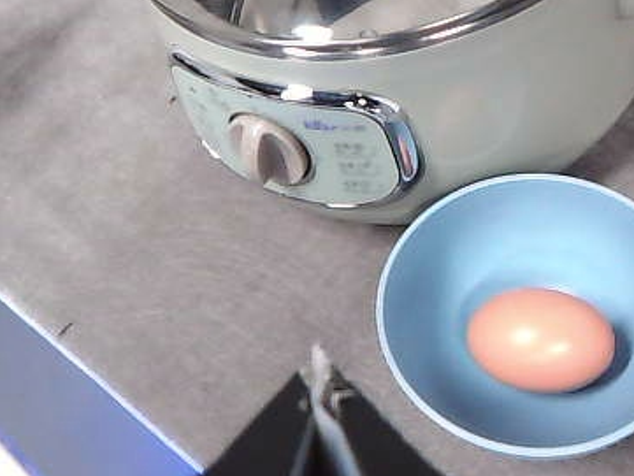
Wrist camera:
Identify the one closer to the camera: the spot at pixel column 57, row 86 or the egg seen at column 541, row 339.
egg seen at column 541, row 339

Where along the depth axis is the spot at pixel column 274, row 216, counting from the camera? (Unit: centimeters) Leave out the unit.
42.6

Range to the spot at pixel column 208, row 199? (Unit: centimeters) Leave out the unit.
44.4

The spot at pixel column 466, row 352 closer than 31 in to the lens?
Yes

